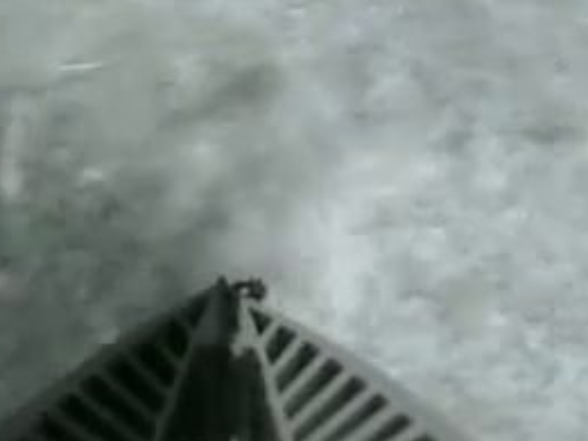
> From pixel (301, 254), how far is pixel (503, 256), in cm? No need to be exact. Leave out the unit.
3
> Depth reading at pixel (421, 179), in cm? No need to be exact. Leave out the unit.
14
> Find the depth of pixel (301, 254). Measure in cm. No need to be exact. Leave out the unit.
14
> Has pixel (478, 365) got more than 6.7 centimetres of space between it and the camera?
yes
> From where this photo was taken, how far away is pixel (349, 136), in cm? No need to be exact. Leave out the unit.
14
